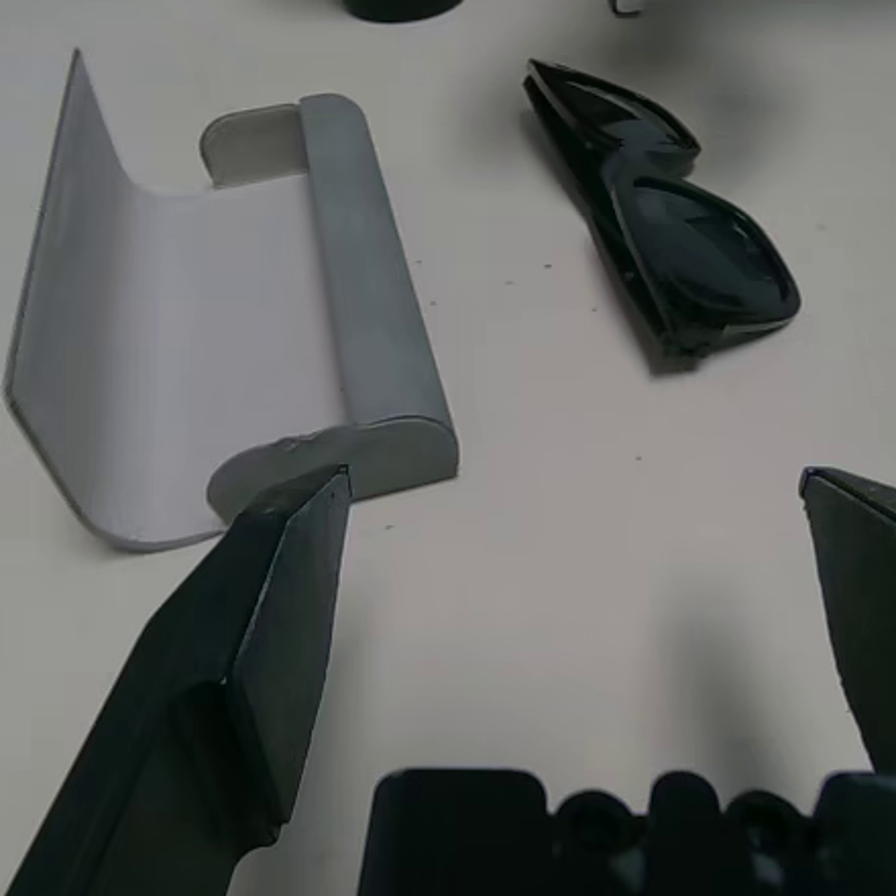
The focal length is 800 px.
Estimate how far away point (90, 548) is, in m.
0.187
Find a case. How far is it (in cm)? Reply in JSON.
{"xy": [214, 322], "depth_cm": 23.4}
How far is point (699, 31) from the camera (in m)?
0.335
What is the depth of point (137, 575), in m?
0.182
